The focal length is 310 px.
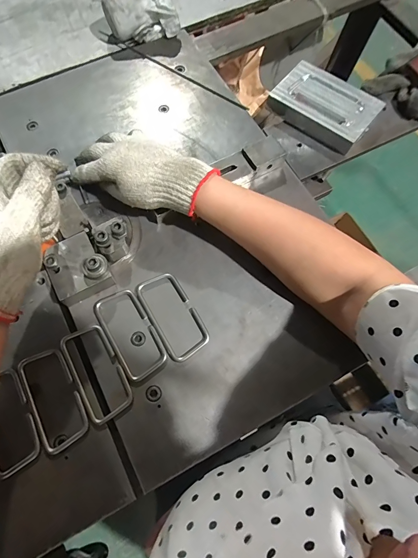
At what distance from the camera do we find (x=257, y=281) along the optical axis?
397 millimetres

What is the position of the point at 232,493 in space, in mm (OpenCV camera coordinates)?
(21, 196, 290)

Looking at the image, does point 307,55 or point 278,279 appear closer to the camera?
point 278,279

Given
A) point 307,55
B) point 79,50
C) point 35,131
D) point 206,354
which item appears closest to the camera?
point 206,354

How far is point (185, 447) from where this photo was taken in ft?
1.089

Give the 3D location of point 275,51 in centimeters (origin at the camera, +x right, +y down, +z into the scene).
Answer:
(14.4, -49.9, 70.3)

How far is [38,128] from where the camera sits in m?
0.459

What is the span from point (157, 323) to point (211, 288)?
79mm

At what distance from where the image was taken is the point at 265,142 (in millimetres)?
440

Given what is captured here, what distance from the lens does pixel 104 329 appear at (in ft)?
1.190

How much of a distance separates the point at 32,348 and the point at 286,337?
297mm

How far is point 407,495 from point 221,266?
0.875ft

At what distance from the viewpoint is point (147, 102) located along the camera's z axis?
48.7 centimetres

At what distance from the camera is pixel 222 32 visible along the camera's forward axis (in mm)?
580

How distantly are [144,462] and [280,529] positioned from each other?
15.2 centimetres

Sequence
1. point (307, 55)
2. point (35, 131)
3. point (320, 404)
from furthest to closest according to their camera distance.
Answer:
point (307, 55), point (320, 404), point (35, 131)

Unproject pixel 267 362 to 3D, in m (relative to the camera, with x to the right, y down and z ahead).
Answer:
(0.066, 0.096, 0.366)

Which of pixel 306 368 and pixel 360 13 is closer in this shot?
pixel 306 368

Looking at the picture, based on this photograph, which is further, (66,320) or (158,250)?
(158,250)

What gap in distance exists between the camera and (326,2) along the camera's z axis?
63.1cm

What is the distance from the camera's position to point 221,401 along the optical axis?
1.143ft

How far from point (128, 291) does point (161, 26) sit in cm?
46.4

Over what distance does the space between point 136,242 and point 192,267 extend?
8.1 centimetres
